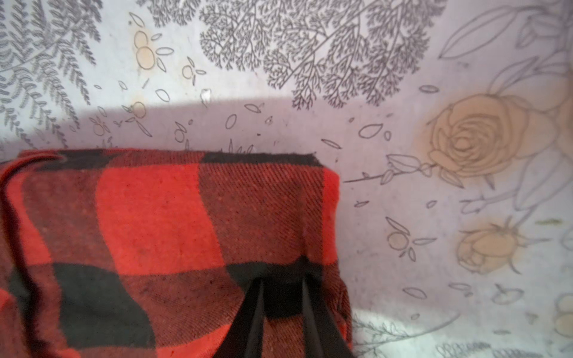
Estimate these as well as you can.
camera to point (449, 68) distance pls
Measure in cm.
6.7 cm

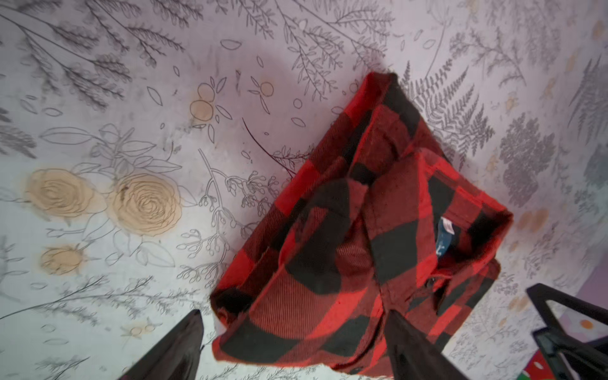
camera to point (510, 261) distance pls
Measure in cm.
33.1 cm

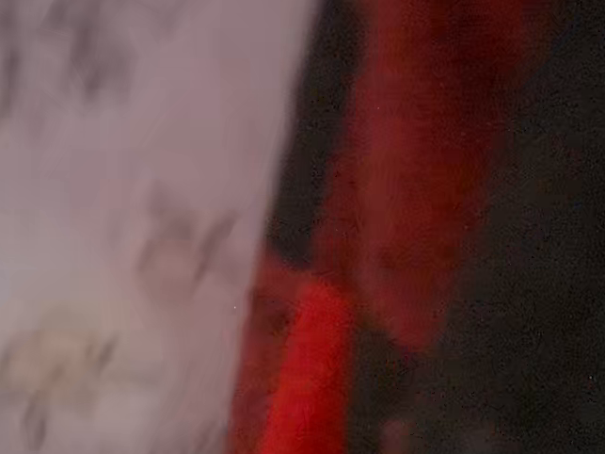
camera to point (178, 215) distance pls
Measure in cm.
6.8 cm

